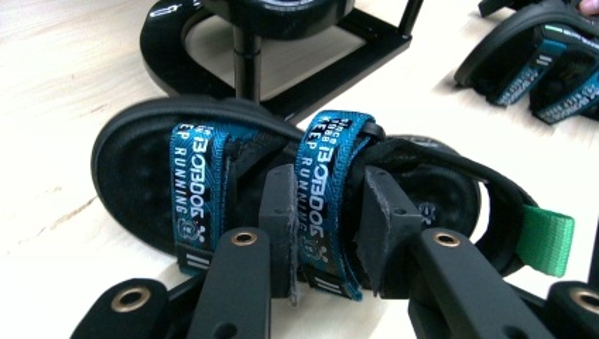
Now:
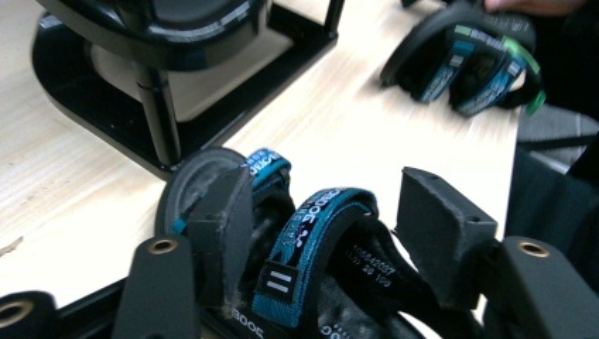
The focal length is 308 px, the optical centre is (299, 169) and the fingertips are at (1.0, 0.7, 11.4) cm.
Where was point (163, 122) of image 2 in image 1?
[250, 89]
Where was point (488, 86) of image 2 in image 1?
[578, 90]
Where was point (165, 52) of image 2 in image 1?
[265, 19]
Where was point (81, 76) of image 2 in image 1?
[177, 57]
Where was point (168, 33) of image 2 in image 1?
[269, 1]
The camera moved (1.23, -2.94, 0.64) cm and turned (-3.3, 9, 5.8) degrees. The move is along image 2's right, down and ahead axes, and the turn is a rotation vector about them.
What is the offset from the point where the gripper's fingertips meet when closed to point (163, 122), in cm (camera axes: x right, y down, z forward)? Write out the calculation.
Same point in image 1: (250, 89)
Lens distortion: small
With the camera's turn undone = (250, 89) rotated by (3.3, -9, -5.8) degrees = (188, 74)
Shift in y = 74 - 122 = -48 px
Pixels from centre = 74 - 169 = -95 px
Depth = (focal length × move down - pixels from centre × move ahead) / shift = (308 × (-2.94) - (-95) × 0.64) / (-48) = (-905.52 - (-60.8)) / (-48) = -844.72 / (-48) = 17.6 cm
Right of the camera = (x - centre x) × depth / focal length = (163 - 299) × 17.6 / 308 = -7.8 cm
Down from the camera = (y - centre y) × depth / focal length = (122 - 169) × 17.6 / 308 = -2.7 cm
Offset = (right, down, depth) - fingertips = (-7.8, -2.7, 17.6) - (1.0, 0.7, 11.4) = (-8.8, -3.4, 6.2) cm
If I closed now, would that point be between the fingertips? no
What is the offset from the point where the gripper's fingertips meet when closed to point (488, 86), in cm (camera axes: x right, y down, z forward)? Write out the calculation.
Same point in image 1: (578, 90)
Lens distortion: small
With the camera's turn undone = (578, 90) rotated by (3.3, -9, -5.8) degrees = (495, 58)
Shift in y = 58 - 86 = -28 px
Pixels from centre = 58 - 169 = -111 px
Depth = (focal length × move down - pixels from centre × move ahead) / shift = (308 × (-2.94) - (-111) × 0.64) / (-28) = (-905.52 - (-71.04)) / (-28) = -834.48 / (-28) = 29.8 cm
Right of the camera = (x - centre x) × depth / focal length = (488 - 299) × 29.8 / 308 = 18.3 cm
Down from the camera = (y - centre y) × depth / focal length = (86 - 169) × 29.8 / 308 = -8.0 cm
Offset = (right, down, depth) - fingertips = (18.3, -8.0, 29.8) - (1.0, 0.7, 11.4) = (17.3, -8.7, 18.4) cm
If I closed now, would that point be between the fingertips? no
